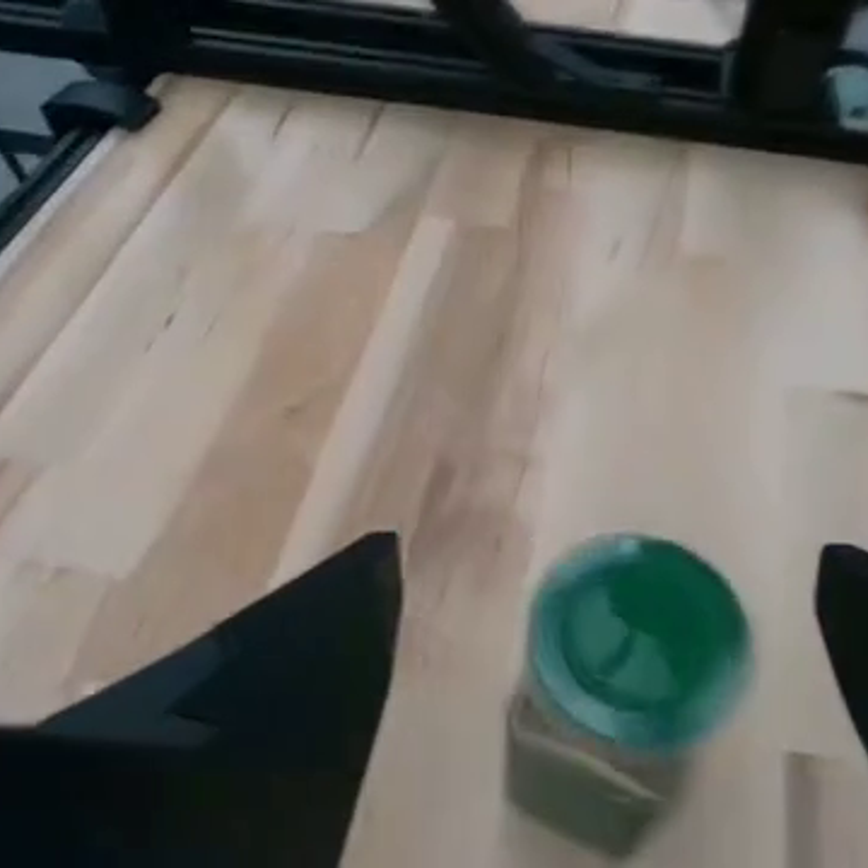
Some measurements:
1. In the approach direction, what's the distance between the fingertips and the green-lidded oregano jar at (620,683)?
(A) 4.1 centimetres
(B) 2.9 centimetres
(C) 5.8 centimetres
(B) 2.9 centimetres
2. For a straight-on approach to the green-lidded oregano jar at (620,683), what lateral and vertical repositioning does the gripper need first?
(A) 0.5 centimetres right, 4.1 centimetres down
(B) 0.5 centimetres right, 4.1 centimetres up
(A) 0.5 centimetres right, 4.1 centimetres down
